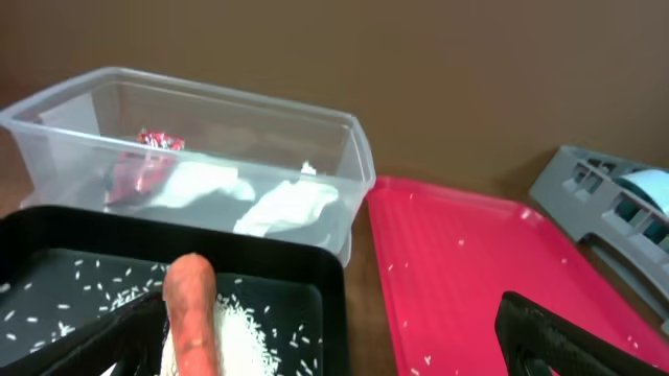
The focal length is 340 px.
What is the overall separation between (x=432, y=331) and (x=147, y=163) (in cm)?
28.7

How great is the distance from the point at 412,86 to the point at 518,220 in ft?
0.905

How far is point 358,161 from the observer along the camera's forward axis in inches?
15.04

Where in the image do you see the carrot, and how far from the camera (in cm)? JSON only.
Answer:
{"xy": [190, 307], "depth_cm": 23.6}

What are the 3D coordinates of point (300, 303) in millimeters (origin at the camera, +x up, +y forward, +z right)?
(-102, 301, -31)

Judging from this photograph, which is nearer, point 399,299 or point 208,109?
point 399,299

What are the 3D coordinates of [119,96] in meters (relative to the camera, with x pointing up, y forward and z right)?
(0.115, 0.418, -0.268)

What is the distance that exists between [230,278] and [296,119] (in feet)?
0.752

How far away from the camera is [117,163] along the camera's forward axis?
10.90 inches

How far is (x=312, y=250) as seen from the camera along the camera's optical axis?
1.016ft

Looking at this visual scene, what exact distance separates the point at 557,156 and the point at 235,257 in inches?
22.99

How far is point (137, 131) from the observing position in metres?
0.446

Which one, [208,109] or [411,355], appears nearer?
[411,355]

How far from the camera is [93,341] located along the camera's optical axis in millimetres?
67

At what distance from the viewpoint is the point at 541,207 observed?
602 mm

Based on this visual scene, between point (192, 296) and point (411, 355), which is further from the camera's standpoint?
point (411, 355)

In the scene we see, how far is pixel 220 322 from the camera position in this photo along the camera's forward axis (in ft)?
0.869

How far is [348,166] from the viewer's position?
446 millimetres
